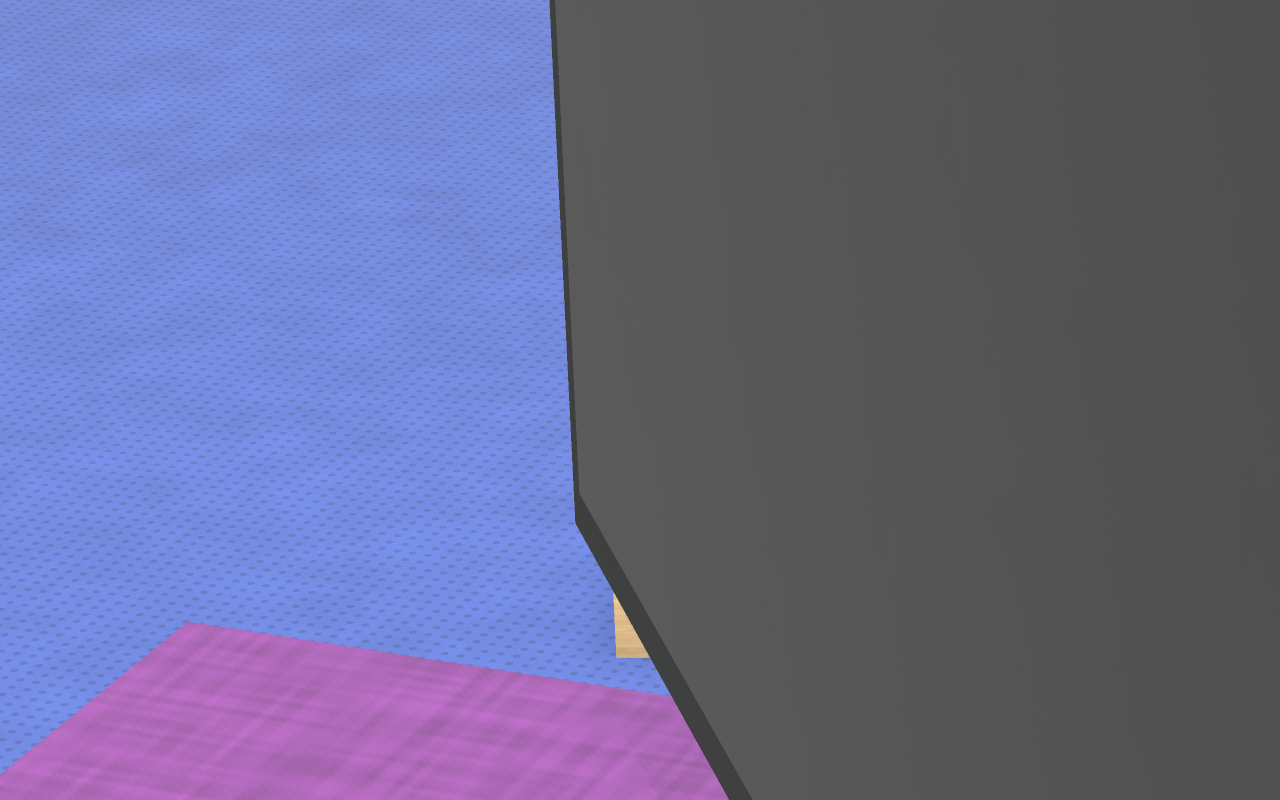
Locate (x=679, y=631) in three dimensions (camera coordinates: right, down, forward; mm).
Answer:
(8, 47, 1062)

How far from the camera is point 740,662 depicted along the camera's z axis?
39.59 inches

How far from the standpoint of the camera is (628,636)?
2891 millimetres

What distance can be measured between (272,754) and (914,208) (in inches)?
17.29

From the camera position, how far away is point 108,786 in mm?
1220

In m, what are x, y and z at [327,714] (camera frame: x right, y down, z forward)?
(-0.075, 0.076, 1.252)

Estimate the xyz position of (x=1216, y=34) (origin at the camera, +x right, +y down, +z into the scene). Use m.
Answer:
(0.074, -0.047, 0.666)

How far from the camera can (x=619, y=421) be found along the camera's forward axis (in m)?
1.098

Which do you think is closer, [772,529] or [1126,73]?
[1126,73]

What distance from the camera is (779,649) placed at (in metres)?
0.969

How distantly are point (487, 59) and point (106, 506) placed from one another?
2.817 ft

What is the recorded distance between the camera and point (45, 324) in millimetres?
3418

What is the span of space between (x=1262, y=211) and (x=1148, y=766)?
111 mm

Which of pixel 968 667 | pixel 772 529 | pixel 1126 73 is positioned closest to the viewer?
pixel 1126 73

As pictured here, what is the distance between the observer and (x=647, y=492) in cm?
107.7

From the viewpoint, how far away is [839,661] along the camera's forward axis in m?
0.921

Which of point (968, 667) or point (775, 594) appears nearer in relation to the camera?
point (968, 667)

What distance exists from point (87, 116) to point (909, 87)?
9.929 ft

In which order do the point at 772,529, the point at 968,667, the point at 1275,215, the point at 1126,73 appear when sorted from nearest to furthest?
the point at 1275,215 → the point at 1126,73 → the point at 968,667 → the point at 772,529

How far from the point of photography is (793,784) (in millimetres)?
972

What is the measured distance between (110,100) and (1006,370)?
3.098 metres
